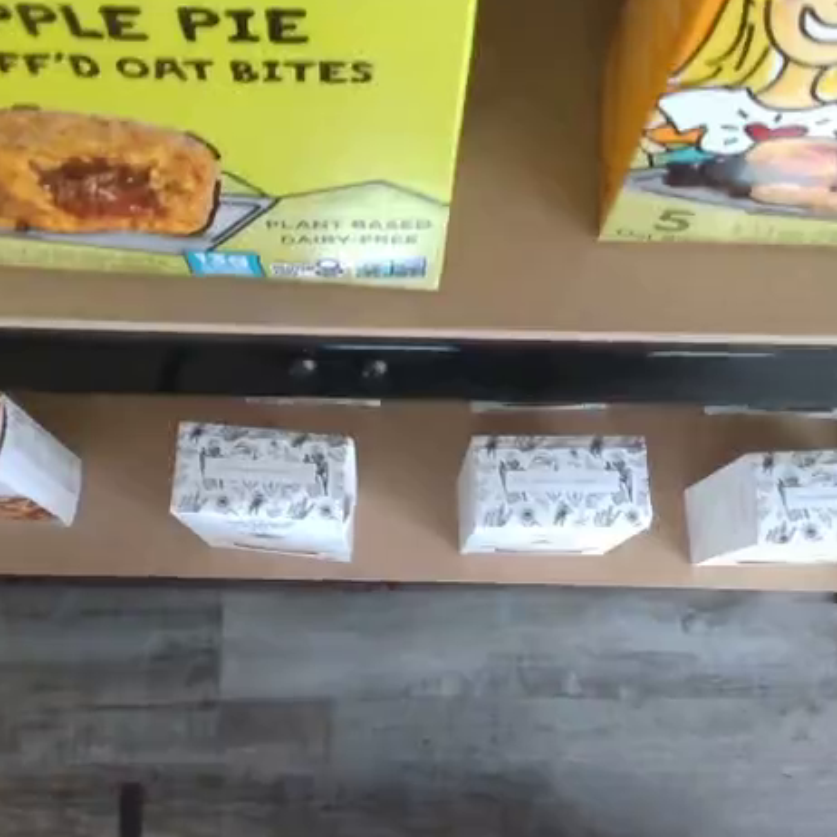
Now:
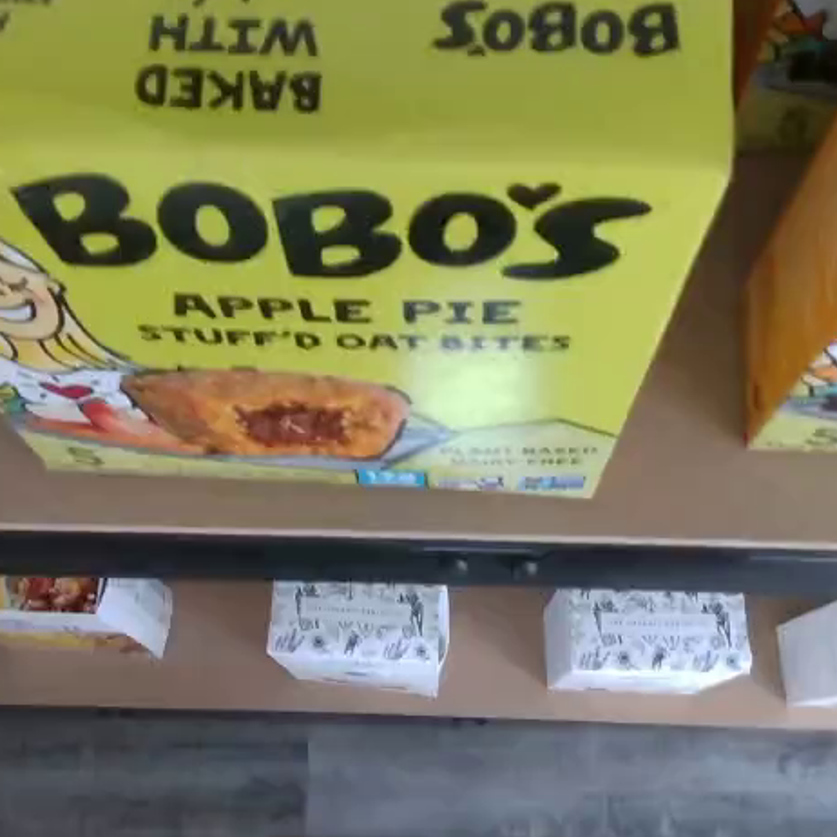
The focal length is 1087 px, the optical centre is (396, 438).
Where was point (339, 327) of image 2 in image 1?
[115, 46]
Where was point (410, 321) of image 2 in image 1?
[191, 39]
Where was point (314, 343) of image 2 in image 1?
[92, 70]
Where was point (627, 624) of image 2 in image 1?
[532, 481]
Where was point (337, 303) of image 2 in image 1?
[105, 11]
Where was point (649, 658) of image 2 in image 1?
[552, 514]
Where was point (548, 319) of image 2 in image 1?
[340, 37]
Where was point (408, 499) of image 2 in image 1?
[249, 292]
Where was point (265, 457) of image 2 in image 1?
[81, 234]
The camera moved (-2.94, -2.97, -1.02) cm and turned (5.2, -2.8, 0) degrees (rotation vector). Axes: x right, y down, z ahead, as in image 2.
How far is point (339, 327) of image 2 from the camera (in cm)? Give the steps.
Same point in image 1: (115, 46)
Lens distortion: small
Corrected for the turn = (115, 46) rotated by (-5.2, 2.8, 0) degrees = (178, 158)
Shift in y = 158 - 327 = -169 px
Pixels from centre = 158 - 438 = -280 px
Depth = (focal length * move down - pixels from centre * move ahead) / shift = (1087 * (-2.97) - (-280) * (-1.02)) / (-169) = (-3228.39 - 285.6) / (-169) = -3513.99 / (-169) = 20.8 cm
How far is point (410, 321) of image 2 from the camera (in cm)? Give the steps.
Same point in image 1: (191, 39)
Lens distortion: small
Corrected for the turn = (191, 39) rotated by (-5.2, 2.8, 0) degrees = (251, 150)
Shift in y = 150 - 321 = -171 px
Pixels from centre = 150 - 438 = -288 px
Depth = (focal length * move down - pixels from centre * move ahead) / shift = (1087 * (-2.97) - (-288) * (-1.02)) / (-171) = (-3228.39 - 293.76) / (-171) = -3522.15 / (-171) = 20.6 cm
